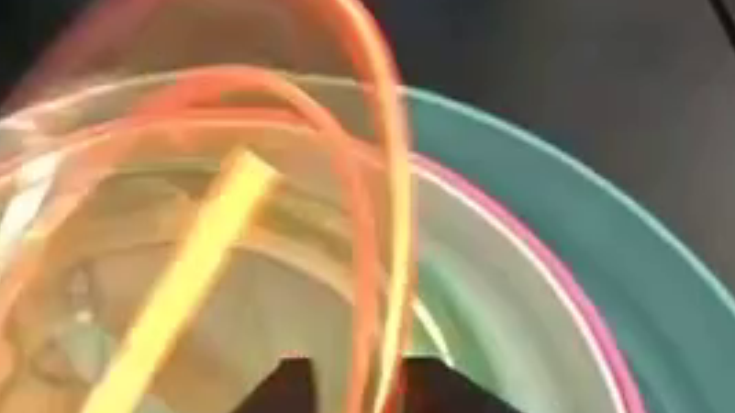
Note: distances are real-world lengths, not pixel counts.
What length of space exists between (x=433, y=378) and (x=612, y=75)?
0.830 feet

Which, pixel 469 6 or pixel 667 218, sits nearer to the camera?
pixel 667 218

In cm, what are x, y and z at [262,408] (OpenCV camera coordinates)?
(-1.0, 2.0, 8.6)

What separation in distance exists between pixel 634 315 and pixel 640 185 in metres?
0.079

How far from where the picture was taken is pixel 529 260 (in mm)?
221

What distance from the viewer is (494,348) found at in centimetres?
21.8

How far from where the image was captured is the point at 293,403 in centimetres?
8.8

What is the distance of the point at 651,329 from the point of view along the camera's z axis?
0.231 metres

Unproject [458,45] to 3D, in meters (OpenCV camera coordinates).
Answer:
(0.032, -0.058, 0.329)

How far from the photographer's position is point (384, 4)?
0.337m

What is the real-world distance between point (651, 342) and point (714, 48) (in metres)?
0.156

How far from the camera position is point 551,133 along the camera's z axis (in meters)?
0.309

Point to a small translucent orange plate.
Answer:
(183, 284)

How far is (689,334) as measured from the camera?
22.7 centimetres

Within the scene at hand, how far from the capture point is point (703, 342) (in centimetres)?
22.6
